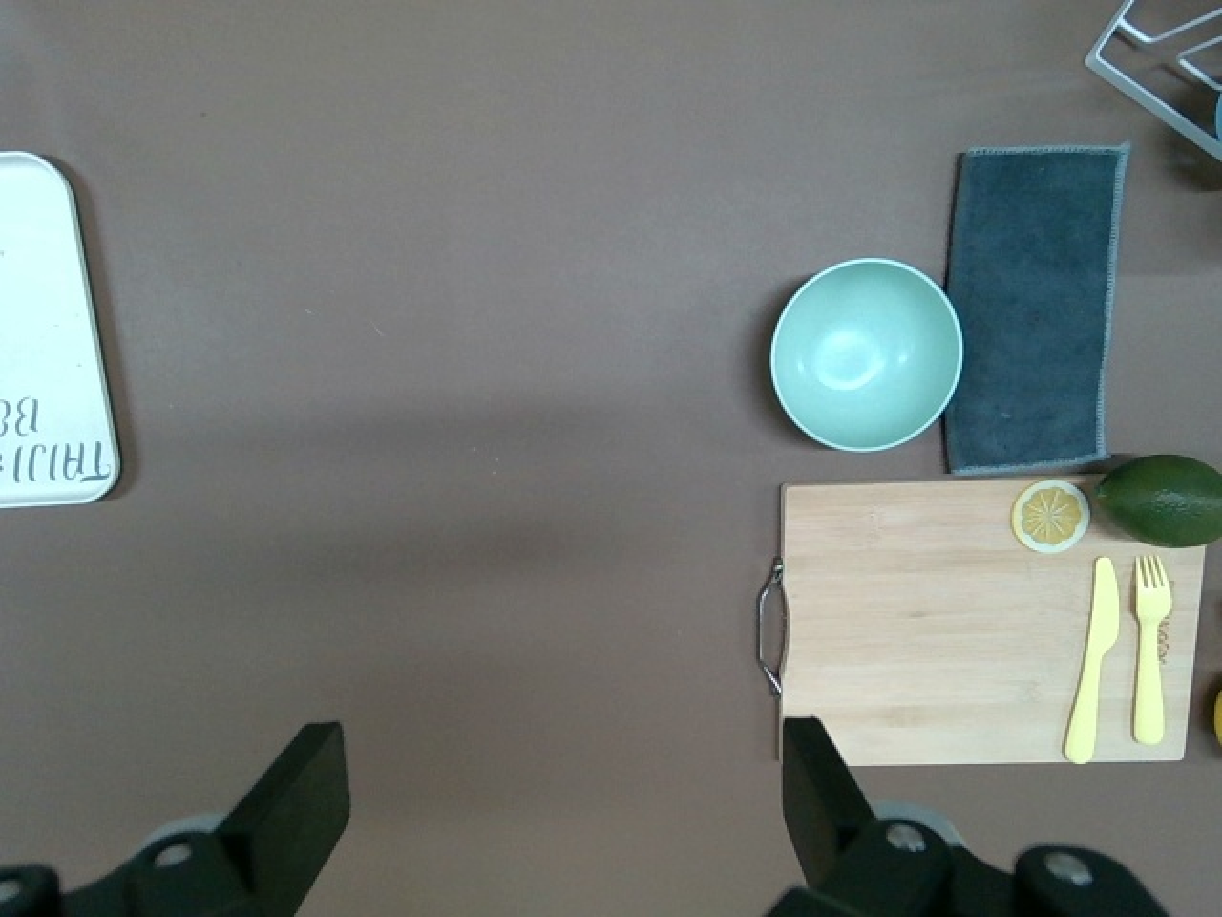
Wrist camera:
Q1. Width across the lemon slice @ (1051, 516), please. In cm, please.
A1. 5.9 cm

Q2. Please compute the straight-line distance between the yellow knife @ (1104, 602) and the lemon slice @ (1051, 516). In cm, please.
A2. 8.6 cm

